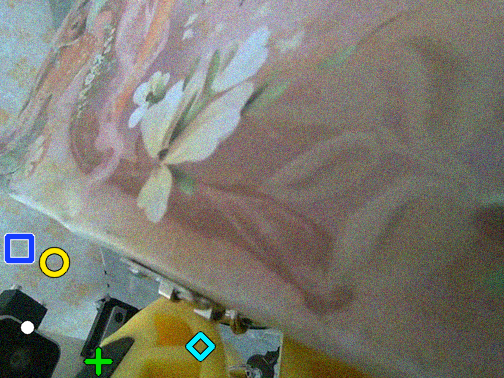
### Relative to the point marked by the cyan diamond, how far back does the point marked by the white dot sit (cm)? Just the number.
7.9

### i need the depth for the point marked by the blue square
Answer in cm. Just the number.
56.2

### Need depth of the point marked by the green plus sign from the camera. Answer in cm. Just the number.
5.7

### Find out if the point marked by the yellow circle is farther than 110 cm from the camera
no

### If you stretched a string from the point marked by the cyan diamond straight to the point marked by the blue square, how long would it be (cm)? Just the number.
66.0

